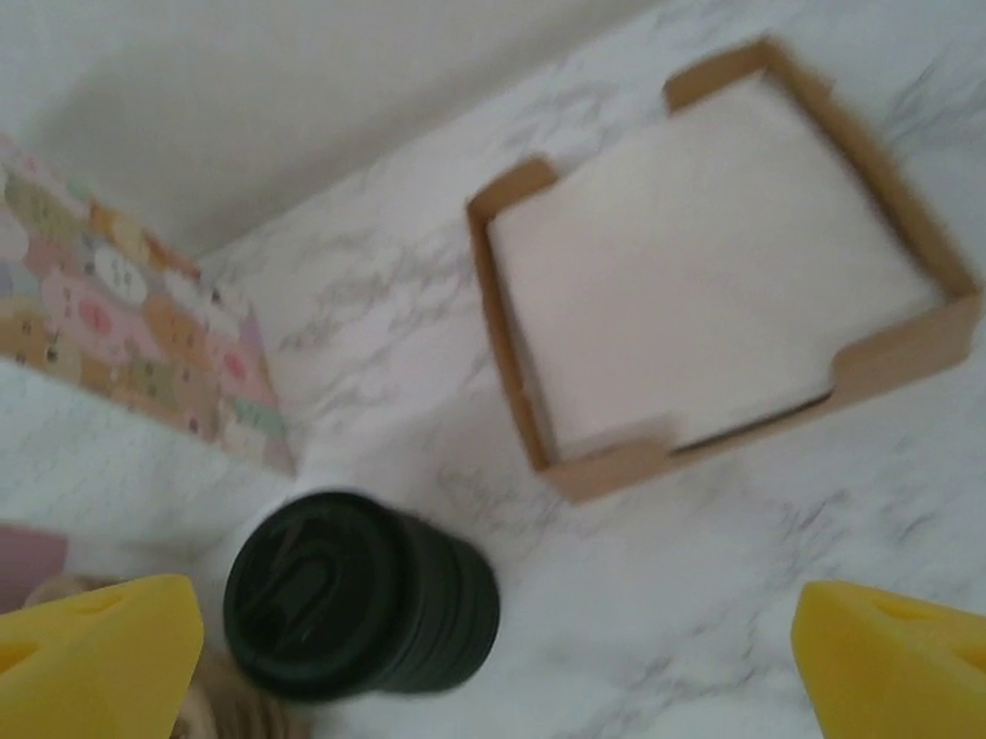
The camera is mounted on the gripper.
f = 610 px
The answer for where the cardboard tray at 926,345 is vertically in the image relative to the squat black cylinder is up.
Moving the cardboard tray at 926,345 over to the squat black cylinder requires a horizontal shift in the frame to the left.
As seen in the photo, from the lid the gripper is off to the right.
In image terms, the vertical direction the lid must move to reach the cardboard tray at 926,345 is up.
